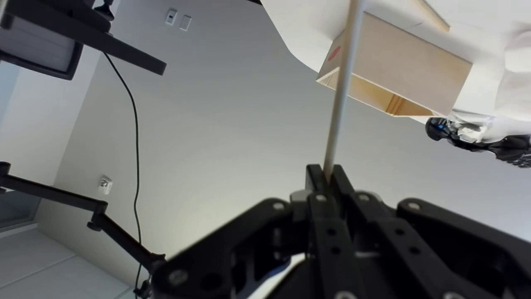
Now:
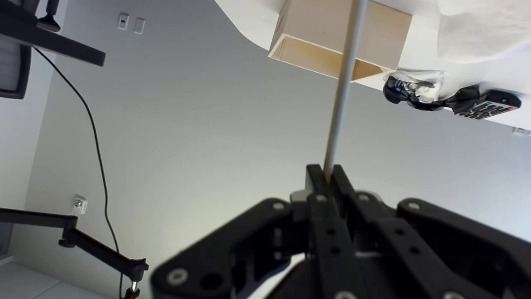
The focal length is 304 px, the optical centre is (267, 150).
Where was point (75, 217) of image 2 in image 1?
[106, 203]
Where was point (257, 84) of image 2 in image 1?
[290, 94]
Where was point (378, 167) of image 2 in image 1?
[402, 194]
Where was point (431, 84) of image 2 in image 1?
[477, 127]
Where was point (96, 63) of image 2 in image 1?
[158, 72]
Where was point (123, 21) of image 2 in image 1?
[170, 17]
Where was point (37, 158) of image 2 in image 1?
[73, 136]
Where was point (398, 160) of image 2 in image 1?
[424, 190]
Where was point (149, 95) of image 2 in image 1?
[185, 90]
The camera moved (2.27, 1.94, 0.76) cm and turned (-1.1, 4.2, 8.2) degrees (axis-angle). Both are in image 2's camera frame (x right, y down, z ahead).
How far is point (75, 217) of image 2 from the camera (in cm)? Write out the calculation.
In image 1: (106, 203)
Lens distortion: small
With the camera's turn undone = (106, 203) rotated by (1.1, -4.2, -8.2) degrees = (86, 224)
Disparity in x = 86 - 75 = 11 px
Pixels from centre = 86 - 267 = -181 px
Depth = (focal length * move right - pixels from centre * move ahead) / disparity = (304 * 2.27 - (-181) * 0.76) / 11 = (690.08 - (-137.56)) / 11 = 827.64 / 11 = 75.2 cm
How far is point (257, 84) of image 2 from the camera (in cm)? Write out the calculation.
In image 1: (290, 94)
Lens distortion: small
With the camera's turn undone = (290, 94) rotated by (1.1, -4.2, -8.2) degrees = (259, 87)
Disparity in y = 87 - 84 = 3 px, too small to triangulate
Depth: about 271.0 cm
